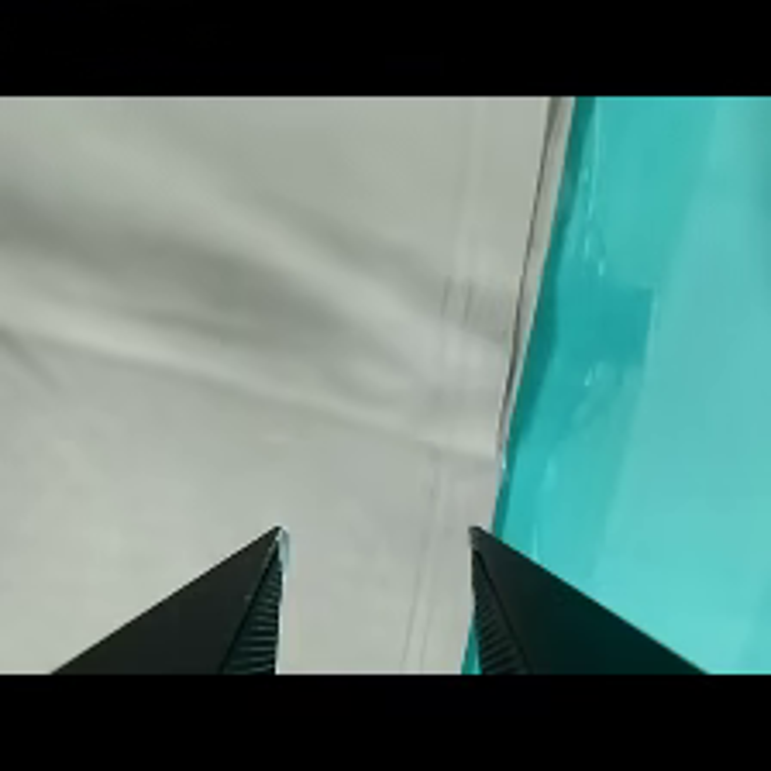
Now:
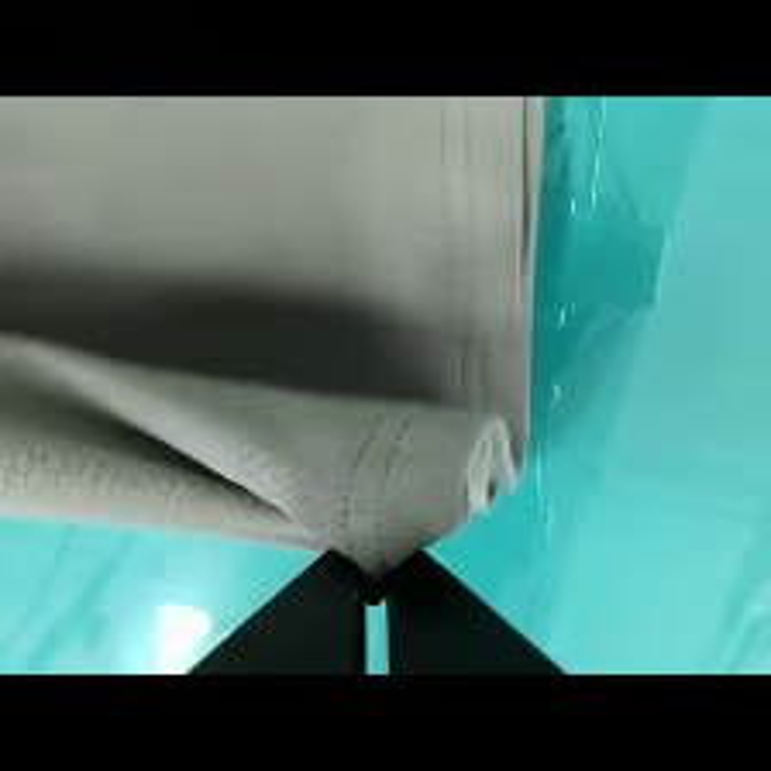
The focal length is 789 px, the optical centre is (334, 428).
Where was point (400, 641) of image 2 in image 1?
on the gripper
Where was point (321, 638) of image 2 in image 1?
on the gripper
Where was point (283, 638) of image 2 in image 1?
on the gripper
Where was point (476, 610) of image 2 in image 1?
on the gripper
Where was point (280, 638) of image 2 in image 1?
on the gripper
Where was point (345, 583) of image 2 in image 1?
on the gripper
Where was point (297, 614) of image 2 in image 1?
on the gripper
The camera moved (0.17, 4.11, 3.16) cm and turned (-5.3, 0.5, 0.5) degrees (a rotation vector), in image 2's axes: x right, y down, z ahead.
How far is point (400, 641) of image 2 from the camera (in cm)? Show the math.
Same point in image 1: it moves with the camera, so can't triangulate
Estimated depth ≈ 12.5 cm
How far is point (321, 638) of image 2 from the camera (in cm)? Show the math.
Same point in image 1: it moves with the camera, so can't triangulate
Estimated depth ≈ 11.4 cm
